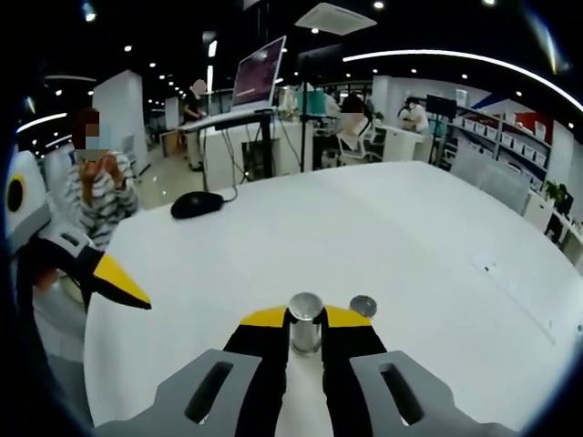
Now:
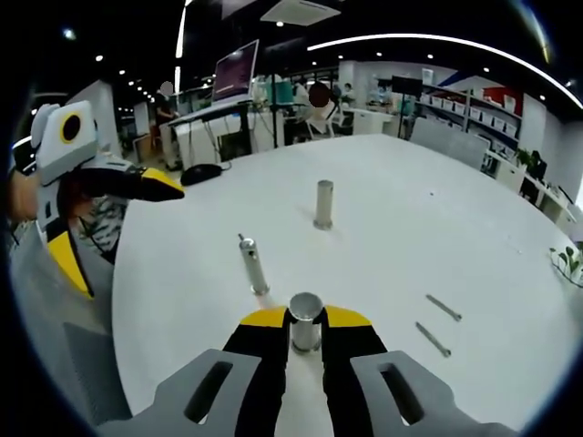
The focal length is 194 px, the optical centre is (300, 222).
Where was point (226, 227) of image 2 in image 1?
[205, 316]
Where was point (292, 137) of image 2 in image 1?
[322, 151]
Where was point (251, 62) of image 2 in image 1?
[276, 64]
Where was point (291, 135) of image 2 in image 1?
[321, 148]
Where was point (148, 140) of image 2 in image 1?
[175, 136]
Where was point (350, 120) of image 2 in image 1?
[382, 138]
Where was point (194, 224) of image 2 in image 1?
[169, 294]
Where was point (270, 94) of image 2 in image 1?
[300, 103]
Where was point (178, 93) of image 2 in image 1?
[210, 92]
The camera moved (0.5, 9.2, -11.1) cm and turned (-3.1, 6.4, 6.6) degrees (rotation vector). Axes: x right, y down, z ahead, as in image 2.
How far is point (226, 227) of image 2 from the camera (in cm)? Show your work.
In image 1: (205, 316)
Lens distortion: too large to triangulate
Estimated depth ≈ 26.9 cm
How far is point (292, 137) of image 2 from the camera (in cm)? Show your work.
In image 1: (322, 151)
Lens distortion: small
Without the rotation = (322, 151) rotated by (3.1, -6.4, -6.6) degrees = (291, 138)
Shift in x = 291 - 292 = -1 px, too small to triangulate
Estimated depth ≈ 219.8 cm
